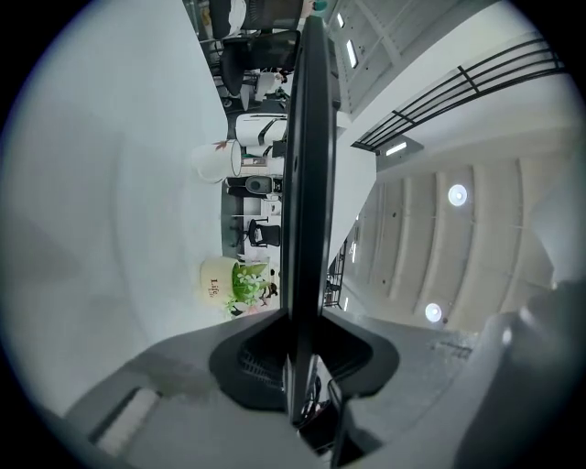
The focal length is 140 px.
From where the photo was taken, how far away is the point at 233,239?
261.9 cm

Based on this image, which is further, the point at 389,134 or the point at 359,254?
the point at 359,254

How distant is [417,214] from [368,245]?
2801 mm

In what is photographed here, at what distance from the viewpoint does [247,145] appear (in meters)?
2.042

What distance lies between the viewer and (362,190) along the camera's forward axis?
3289 mm

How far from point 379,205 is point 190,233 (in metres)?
6.966

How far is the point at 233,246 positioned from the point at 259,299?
2614mm

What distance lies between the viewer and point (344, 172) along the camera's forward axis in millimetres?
3113

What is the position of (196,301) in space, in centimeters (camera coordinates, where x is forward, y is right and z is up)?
(26.0, -23.1, -14.7)

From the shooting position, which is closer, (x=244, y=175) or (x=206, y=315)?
(x=206, y=315)

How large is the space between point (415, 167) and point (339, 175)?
291.5cm

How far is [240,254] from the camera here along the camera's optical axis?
3.133 metres

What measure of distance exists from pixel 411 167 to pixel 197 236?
556.6 centimetres

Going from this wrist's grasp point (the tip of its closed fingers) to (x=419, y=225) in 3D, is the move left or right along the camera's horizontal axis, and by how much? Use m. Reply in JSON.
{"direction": "right", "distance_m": 4.349}

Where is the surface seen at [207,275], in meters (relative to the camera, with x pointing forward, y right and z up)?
(0.292, -0.214, -0.089)

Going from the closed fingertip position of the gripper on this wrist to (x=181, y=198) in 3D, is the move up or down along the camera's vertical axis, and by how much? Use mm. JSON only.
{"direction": "up", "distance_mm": 129}

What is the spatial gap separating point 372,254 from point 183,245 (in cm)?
706.3

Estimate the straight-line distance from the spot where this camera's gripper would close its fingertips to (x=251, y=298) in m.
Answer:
0.219

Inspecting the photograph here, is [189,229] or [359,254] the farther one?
[359,254]

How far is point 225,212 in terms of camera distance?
2.198 meters

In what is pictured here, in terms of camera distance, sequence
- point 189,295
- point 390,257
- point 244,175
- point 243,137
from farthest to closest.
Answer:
point 390,257 > point 244,175 > point 243,137 > point 189,295

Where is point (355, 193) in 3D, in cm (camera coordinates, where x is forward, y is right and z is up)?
(327.4, 149.9, 113.1)

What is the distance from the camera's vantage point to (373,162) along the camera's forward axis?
10.440 feet

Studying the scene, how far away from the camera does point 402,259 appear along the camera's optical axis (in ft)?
14.963

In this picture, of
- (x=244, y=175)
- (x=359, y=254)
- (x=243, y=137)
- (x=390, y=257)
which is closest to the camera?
(x=243, y=137)

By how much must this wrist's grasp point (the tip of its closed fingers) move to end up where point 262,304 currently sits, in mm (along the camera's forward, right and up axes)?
(199, -91, -107)

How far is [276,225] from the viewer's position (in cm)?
303.5
